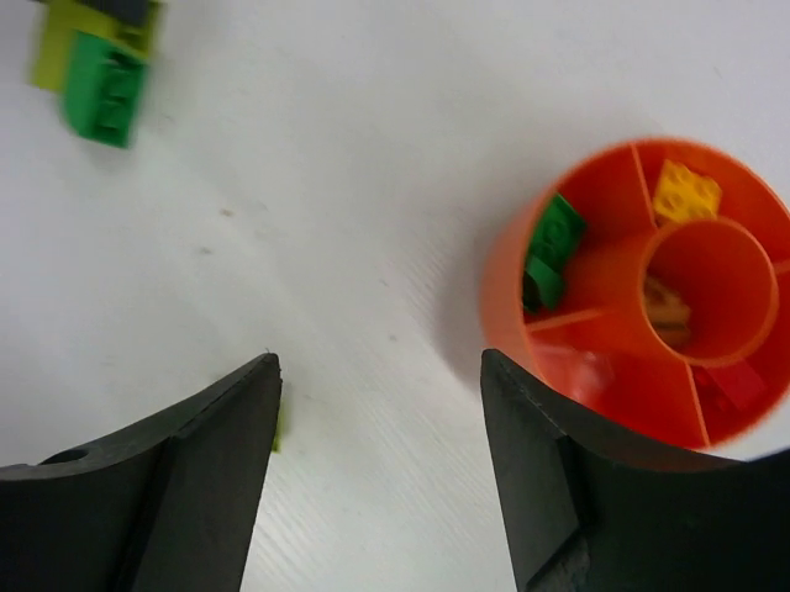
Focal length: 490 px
- In a straight line, how far is the green brick at column 105, row 77 from the fingertips? Use m. Leave out the unit.
= 0.242
- left or right to line up w/ the yellow lego at column 686, row 196?
= right
